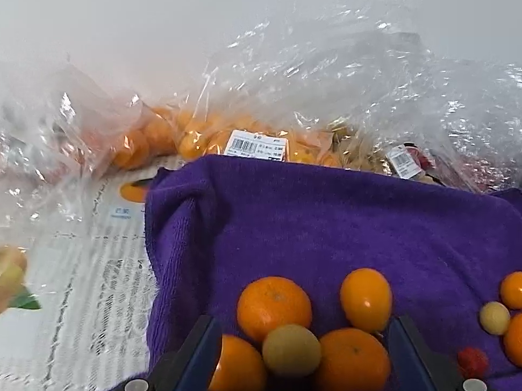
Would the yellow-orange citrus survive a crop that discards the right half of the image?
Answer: no
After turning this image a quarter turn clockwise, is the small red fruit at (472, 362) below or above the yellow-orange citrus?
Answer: below
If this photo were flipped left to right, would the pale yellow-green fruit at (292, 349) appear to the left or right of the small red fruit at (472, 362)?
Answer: right
